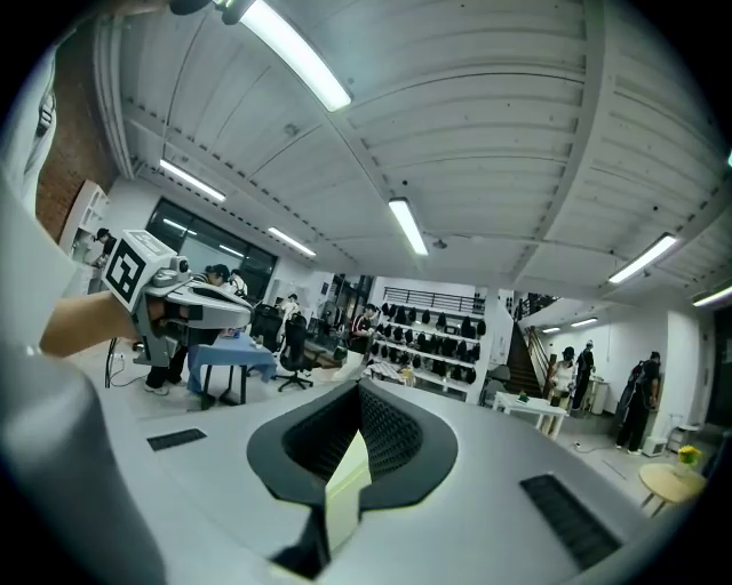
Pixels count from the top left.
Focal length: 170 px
range to the spot at [254, 359]:
1.43 metres.
range to the spot at [380, 353]:
3.29 metres.
range to the spot at [491, 400]:
2.34 metres.
range to the spot at [442, 245]:
2.12 metres.
range to the spot at [329, 165]:
1.70 metres.
range to the spot at [329, 182]:
1.98 metres.
